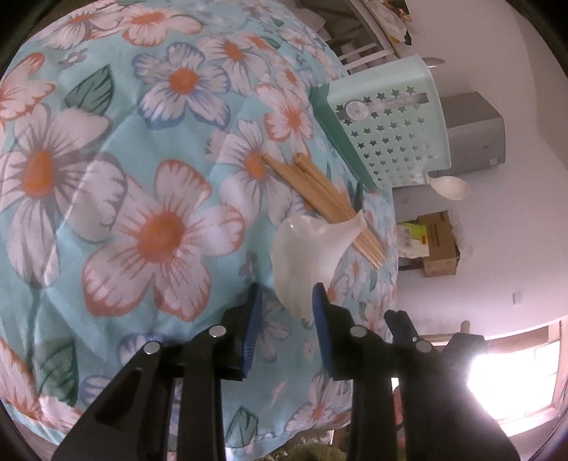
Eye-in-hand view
> Is it more than 0.2 m from the camera to the spot at pixel (165,301)?
nope
> How far is the spot at pixel (235,86) from where the picture was taken? Tell me briefly.
About 0.112 m.
> How much extra depth does the spot at pixel (454,205) have over the spot at pixel (365,65)? Tell me briefly.
I'd say 0.272 m.
> Depth to the spot at pixel (310,166), please. Tell me briefly.
I'd say 0.164 m.
> How far away does the spot at pixel (218,361) sit from the point where this was shot? Tell me briefly.
The spot at pixel (218,361) sits about 0.067 m away.
